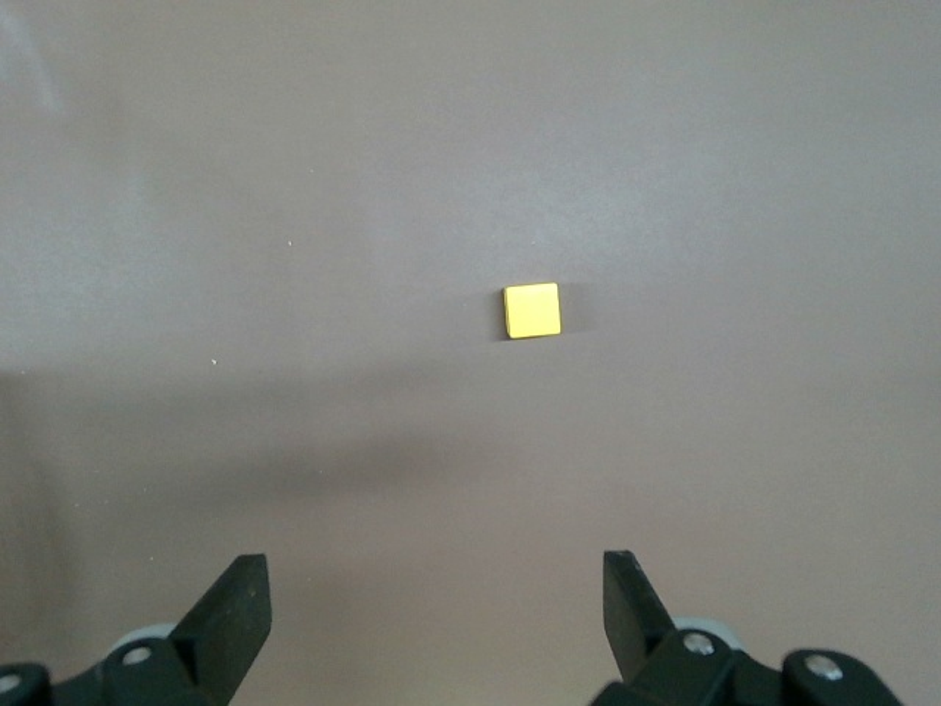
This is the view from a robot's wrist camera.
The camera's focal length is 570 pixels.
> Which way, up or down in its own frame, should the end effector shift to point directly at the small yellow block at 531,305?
Up.
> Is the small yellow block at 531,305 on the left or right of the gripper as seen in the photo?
Right.
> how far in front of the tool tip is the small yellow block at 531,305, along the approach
43.4 centimeters.
